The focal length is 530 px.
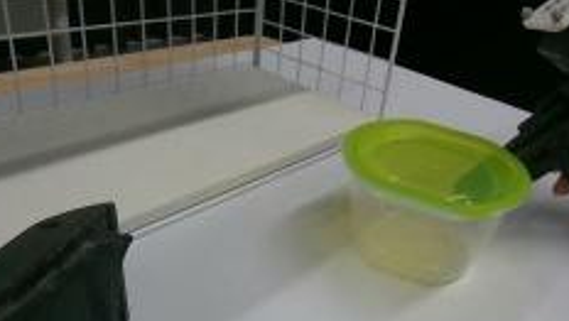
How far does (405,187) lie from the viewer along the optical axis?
0.27 metres

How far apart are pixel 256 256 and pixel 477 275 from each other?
0.13 m

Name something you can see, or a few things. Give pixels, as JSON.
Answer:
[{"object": "white wire basket", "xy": [116, 25]}, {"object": "lime-green lid", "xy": [437, 194]}]

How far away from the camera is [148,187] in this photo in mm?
326

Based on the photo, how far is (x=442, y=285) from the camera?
290 mm

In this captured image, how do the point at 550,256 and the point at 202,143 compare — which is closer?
the point at 550,256

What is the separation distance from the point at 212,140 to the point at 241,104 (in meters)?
0.08

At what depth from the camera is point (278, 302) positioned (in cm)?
26.7

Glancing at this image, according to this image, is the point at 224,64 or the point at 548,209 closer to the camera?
the point at 548,209

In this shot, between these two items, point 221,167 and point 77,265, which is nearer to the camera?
point 77,265

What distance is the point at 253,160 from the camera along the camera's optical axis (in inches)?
14.62

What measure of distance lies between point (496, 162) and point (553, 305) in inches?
3.48

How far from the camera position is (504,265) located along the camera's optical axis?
0.31 meters

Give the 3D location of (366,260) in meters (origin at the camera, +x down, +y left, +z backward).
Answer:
(0.059, -0.048, -0.304)

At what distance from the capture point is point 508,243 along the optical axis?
336mm

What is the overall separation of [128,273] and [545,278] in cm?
24.0

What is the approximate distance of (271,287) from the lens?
0.28 m

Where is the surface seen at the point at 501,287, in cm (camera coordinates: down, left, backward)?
(7.4, -12.6, -29.3)
